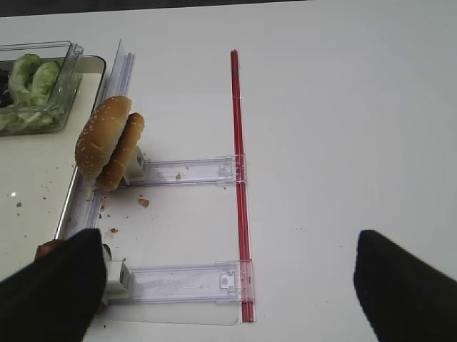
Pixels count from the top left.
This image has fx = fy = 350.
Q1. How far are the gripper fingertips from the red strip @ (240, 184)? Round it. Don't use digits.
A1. Twenty-six centimetres.

